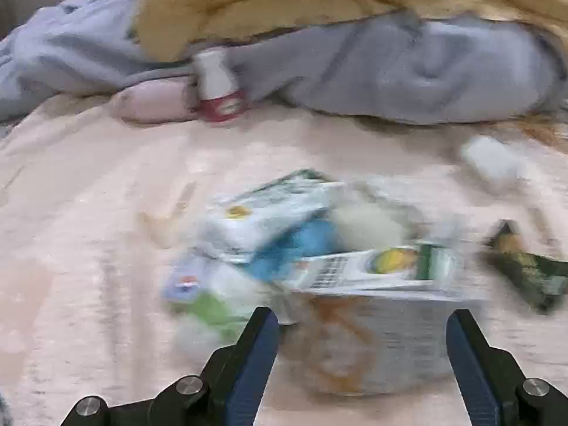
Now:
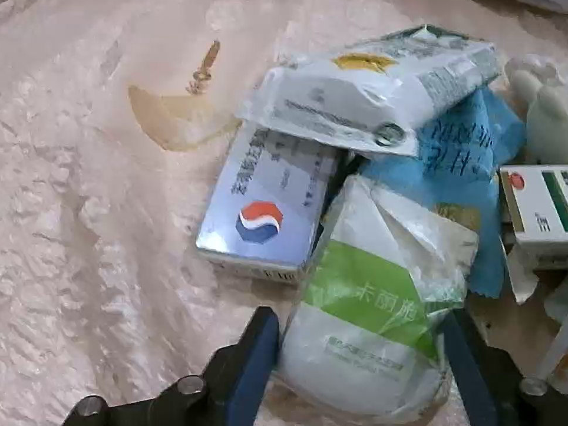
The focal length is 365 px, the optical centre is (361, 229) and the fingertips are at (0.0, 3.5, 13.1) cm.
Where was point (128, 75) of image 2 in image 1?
[141, 203]
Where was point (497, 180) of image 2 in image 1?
[296, 265]
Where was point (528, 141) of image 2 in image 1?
[337, 240]
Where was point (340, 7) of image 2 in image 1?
[265, 154]
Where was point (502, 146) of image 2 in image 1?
[321, 244]
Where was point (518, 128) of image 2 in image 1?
[327, 233]
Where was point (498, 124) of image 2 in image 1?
[314, 233]
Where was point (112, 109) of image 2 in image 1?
[131, 223]
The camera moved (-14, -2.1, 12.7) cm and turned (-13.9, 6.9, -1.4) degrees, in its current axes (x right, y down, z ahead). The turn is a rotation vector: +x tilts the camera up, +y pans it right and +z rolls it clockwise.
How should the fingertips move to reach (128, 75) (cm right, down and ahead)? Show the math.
Same point in image 1: (141, 203)
Lens distortion: too large to triangulate
Estimated depth ≈ 17.0 cm
Right of the camera ≈ -13.9 cm
Down from the camera ≈ -9.2 cm
Offset = (right, down, depth) - fingertips = (-13.9, -9.2, 17.0) - (0.0, 3.5, 13.1) = (-13.9, -12.7, 3.9) cm
Would closing now pinch that exact spot? no
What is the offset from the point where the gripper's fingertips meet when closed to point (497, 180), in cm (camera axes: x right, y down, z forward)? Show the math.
Same point in image 1: (296, 265)
Lens distortion: small
With the camera's turn undone = (296, 265) rotated by (13.9, -6.9, 1.4) degrees = (249, 173)
Shift in x = 249 - 497 = -248 px
Pixels from centre = 249 - 361 = -112 px
Depth = (focal length · move right - pixels from centre · move ahead) / shift = (365 · (-14) - (-112) · 12.7) / (-248) = (-5110 - (-1422.4)) / (-248) = -3687.6 / (-248) = 14.9 cm
Right of the camera ≈ 5.9 cm
Down from the camera ≈ -2.1 cm
Offset = (right, down, depth) - fingertips = (5.9, -2.1, 14.9) - (0.0, 3.5, 13.1) = (5.9, -5.6, 1.8) cm
Would closing now pinch that exact spot? no
